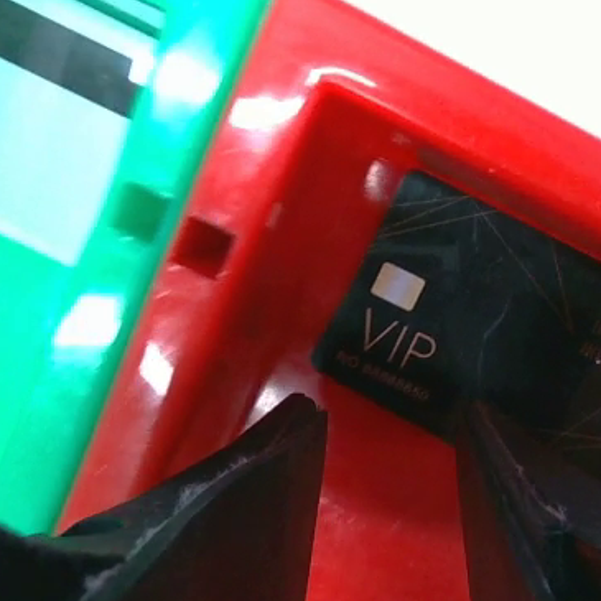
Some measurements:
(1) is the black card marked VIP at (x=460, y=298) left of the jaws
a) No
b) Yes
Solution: a
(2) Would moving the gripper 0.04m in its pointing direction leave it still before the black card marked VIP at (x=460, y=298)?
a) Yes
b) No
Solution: b
